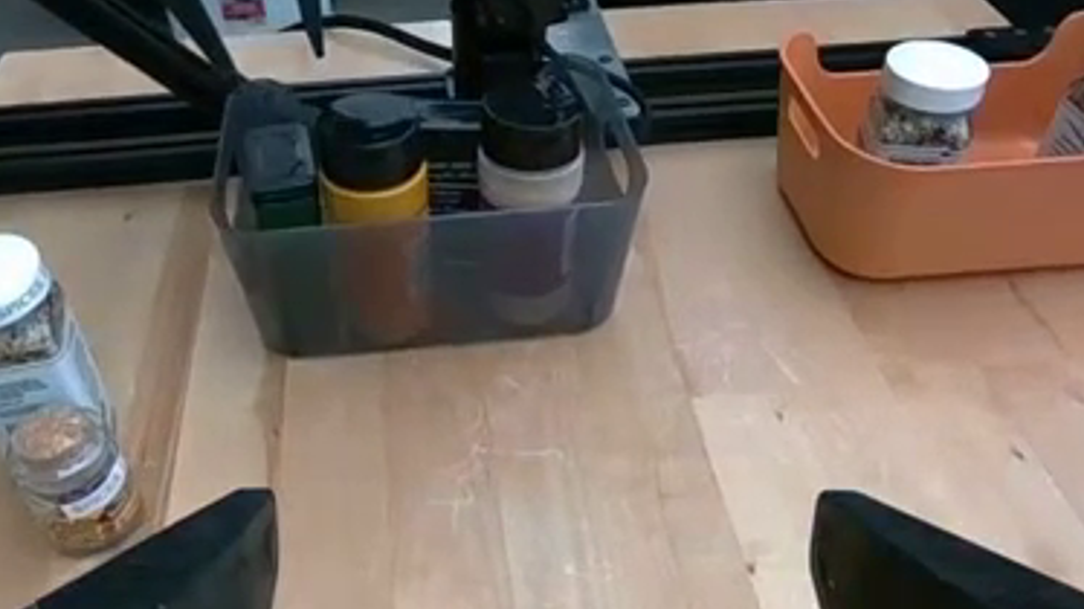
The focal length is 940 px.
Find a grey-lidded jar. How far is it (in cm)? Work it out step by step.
Position in the image: (931, 85)
Opposite edges: (909, 162), (942, 42)
Apparent span = sqrt((942 - 909)**2 + (162 - 42)**2) = 124 px
Actual span ~ 5.6 cm
Depth = focal length * actual span / apparent span = 940 * 5.6 / 124 = 42.5 cm
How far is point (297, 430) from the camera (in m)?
0.429
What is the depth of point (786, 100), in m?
0.499
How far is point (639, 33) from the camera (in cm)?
67.9
